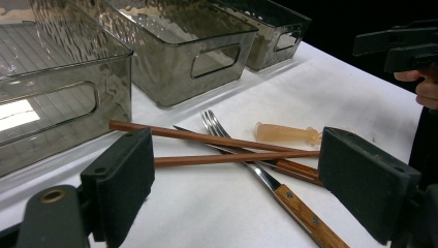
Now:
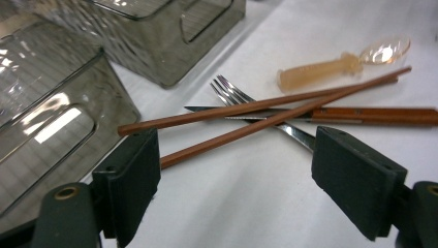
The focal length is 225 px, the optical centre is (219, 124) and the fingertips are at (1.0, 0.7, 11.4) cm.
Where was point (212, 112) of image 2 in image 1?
[197, 135]
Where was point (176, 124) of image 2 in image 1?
[163, 135]
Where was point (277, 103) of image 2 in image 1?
[250, 146]
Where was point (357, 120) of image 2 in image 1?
[311, 177]
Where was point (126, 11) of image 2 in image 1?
[155, 35]
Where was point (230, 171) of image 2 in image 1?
[198, 189]
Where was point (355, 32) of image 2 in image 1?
[319, 117]
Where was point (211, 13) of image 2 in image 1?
[214, 67]
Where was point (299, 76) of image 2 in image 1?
[272, 132]
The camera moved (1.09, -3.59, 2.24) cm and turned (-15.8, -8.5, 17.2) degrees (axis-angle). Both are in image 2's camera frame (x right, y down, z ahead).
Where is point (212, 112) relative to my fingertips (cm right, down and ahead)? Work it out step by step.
In image 1: (197, 135)
Lens distortion: small
With the camera's turn undone = (197, 135) rotated by (15.8, 8.5, -17.2) degrees = (225, 74)
Disparity in y = 74 - 112 = -38 px
Pixels from centre = 74 - 124 = -50 px
Depth = (focal length · move down - pixels from centre · move ahead) / disparity = (225 · (-3.59) - (-50) · 2.24) / (-38) = (-807.75 - (-112)) / (-38) = -695.75 / (-38) = 18.3 cm
Right of the camera = (x - centre x) · depth / focal length = (212 - 219) · 18.3 / 225 = -0.6 cm
Down from the camera = (y - centre y) · depth / focal length = (112 - 124) · 18.3 / 225 = -1.0 cm
Offset = (right, down, depth) - fingertips = (-0.6, -1.0, 18.3) - (1.0, 0.7, 11.4) = (-1.6, -1.7, 6.9) cm
Between the fingers? no
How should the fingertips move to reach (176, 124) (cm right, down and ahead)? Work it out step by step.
In image 1: (163, 135)
Lens distortion: small
With the camera's turn undone = (163, 135) rotated by (15.8, 8.5, -17.2) degrees = (193, 85)
Disparity in y = 85 - 124 = -39 px
Pixels from centre = 85 - 124 = -39 px
Depth = (focal length · move down - pixels from centre · move ahead) / disparity = (225 · (-3.59) - (-39) · 2.24) / (-39) = (-807.75 - (-87.36)) / (-39) = -720.39 / (-39) = 18.5 cm
Right of the camera = (x - centre x) · depth / focal length = (176 - 219) · 18.5 / 225 = -3.5 cm
Down from the camera = (y - centre y) · depth / focal length = (124 - 124) · 18.5 / 225 = 0.0 cm
Offset = (right, down, depth) - fingertips = (-3.5, 0.0, 18.5) - (1.0, 0.7, 11.4) = (-4.5, -0.7, 7.1) cm
Between the fingers? no
